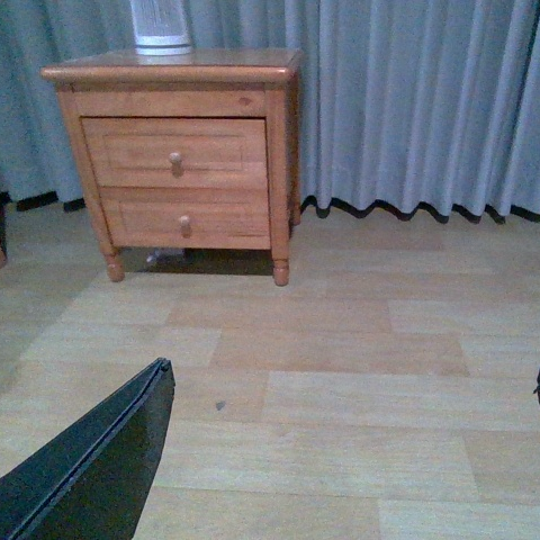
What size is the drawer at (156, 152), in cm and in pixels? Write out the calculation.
Physical size ≈ 35.8 cm
Edge pixels: (89, 152), (264, 154)
Apparent size = √((264 - 89)² + (154 - 152)²) = 175 px
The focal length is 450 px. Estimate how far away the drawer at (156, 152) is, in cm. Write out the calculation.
Distance = focal length · physical size / apparent size = 450 · 35.8 / 175 = 92.1 cm
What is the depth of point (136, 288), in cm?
107.8
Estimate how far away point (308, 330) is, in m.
0.98
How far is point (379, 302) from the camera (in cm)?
107.0
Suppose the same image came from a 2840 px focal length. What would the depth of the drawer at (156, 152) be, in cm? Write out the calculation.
Distance = focal length · physical size / apparent size = 2840 · 35.8 / 175 = 581.0 cm
